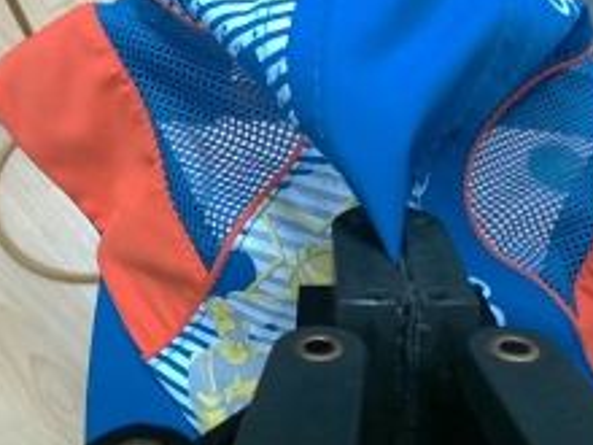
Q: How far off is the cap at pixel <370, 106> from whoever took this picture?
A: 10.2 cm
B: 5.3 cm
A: A: 10.2 cm
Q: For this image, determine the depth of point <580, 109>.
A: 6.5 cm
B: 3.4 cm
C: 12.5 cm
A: C: 12.5 cm
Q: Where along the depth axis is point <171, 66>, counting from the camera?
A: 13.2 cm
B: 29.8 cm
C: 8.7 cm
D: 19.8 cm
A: A: 13.2 cm
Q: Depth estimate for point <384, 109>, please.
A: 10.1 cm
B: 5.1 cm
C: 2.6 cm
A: A: 10.1 cm
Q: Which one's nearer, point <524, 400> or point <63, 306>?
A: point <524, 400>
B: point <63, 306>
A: A: point <524, 400>
